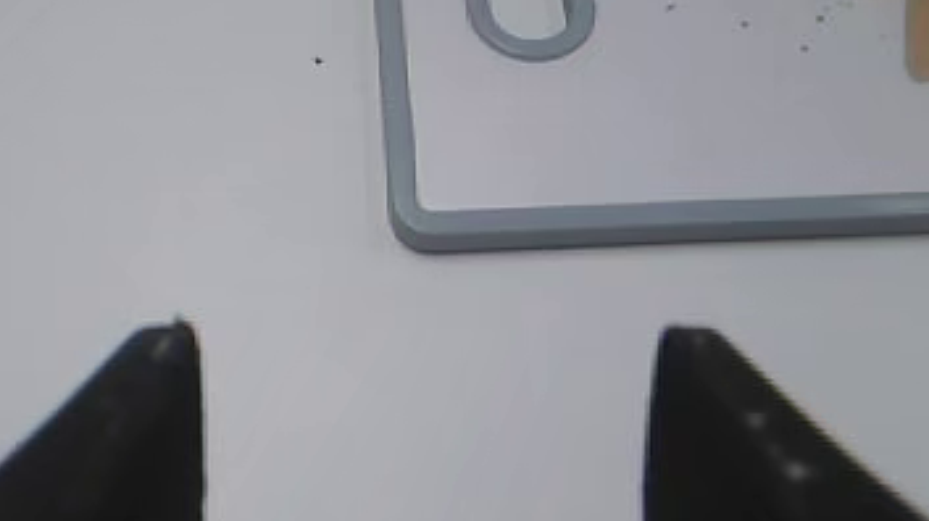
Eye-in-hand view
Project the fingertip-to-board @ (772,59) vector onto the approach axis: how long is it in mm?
267

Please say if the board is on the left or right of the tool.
right

